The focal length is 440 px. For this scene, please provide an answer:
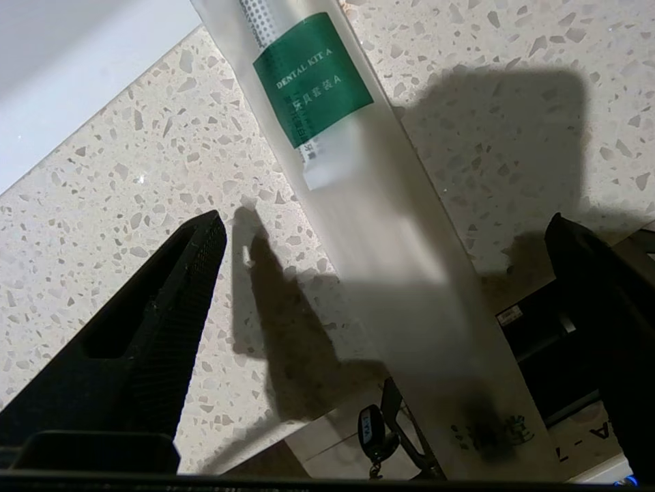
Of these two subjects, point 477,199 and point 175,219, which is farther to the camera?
point 175,219

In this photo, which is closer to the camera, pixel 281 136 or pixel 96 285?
pixel 281 136

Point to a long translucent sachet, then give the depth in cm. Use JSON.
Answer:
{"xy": [351, 171], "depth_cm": 13.0}

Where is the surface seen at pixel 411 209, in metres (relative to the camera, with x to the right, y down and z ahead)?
(0.025, -0.011, 0.129)

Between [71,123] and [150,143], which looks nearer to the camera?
[150,143]

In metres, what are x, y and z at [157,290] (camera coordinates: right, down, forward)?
(-0.038, 0.010, 0.102)

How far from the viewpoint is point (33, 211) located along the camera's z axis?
0.167 meters

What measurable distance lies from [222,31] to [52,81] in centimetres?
23.7

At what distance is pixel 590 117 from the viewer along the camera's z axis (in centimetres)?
12.5

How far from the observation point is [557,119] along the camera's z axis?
0.415ft

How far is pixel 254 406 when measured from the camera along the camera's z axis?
0.162 meters

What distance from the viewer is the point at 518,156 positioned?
0.130m

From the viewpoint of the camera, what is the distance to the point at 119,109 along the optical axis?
15.2 cm

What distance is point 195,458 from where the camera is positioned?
171mm

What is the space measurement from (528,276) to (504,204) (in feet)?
0.077

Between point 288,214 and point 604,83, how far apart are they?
103mm

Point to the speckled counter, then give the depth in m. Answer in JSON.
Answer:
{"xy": [119, 240], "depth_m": 0.165}

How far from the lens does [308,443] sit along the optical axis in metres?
1.126
